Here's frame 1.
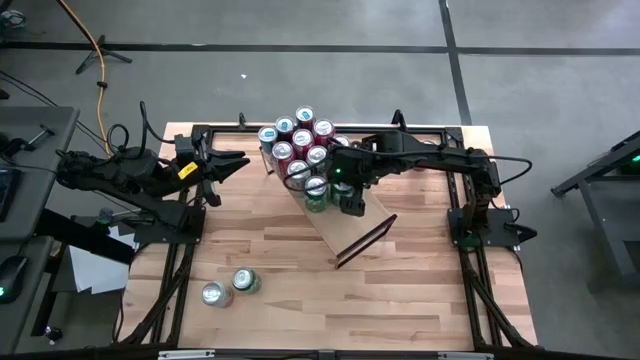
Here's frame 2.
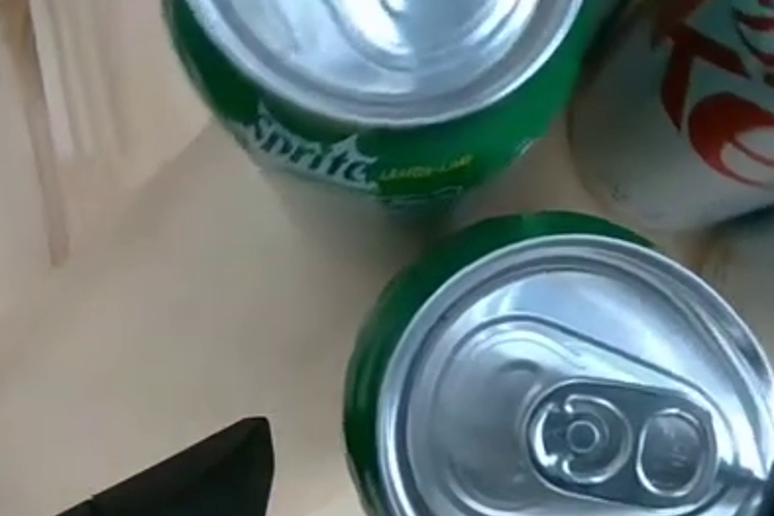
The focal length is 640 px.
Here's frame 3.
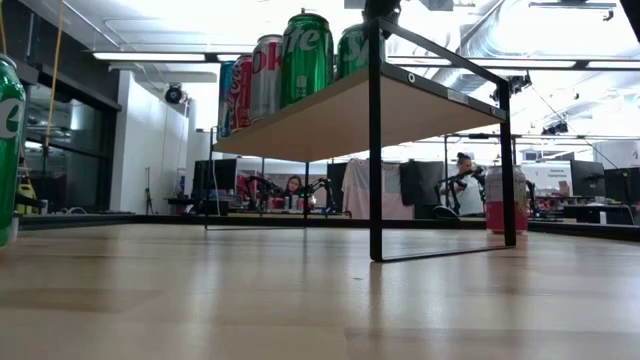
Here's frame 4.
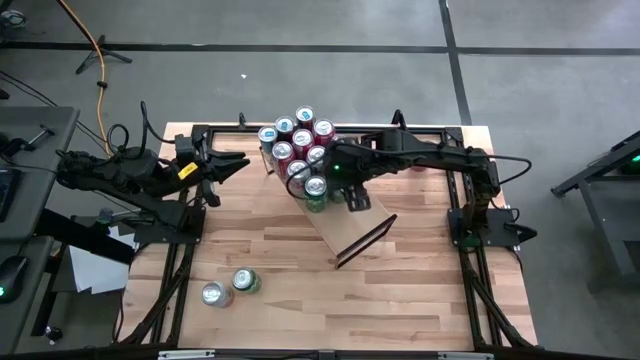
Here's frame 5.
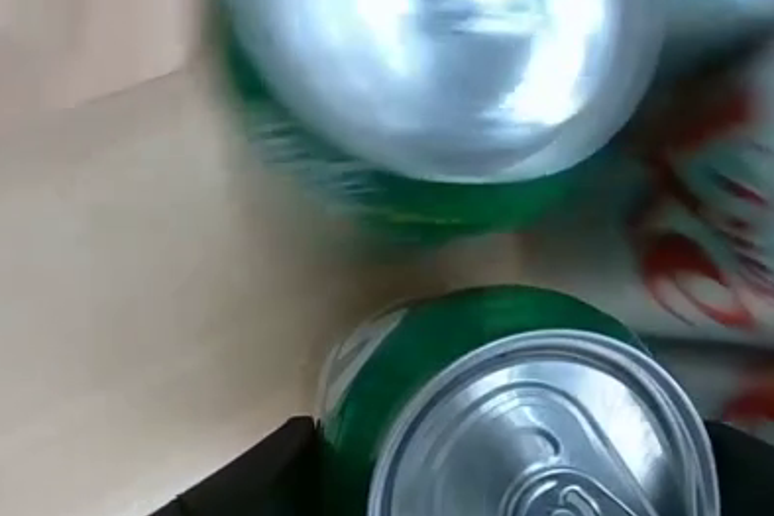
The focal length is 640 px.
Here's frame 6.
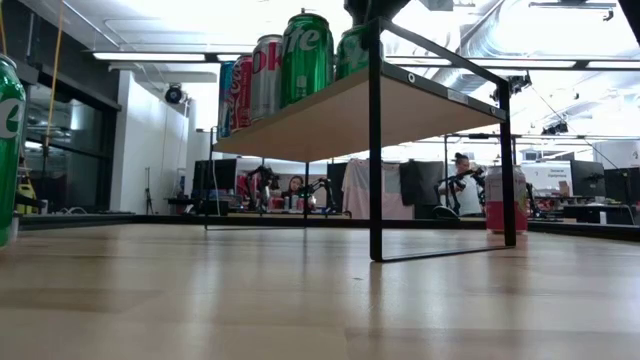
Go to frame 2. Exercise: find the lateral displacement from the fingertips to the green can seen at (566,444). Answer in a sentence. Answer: That's 3 millimeters to the right.
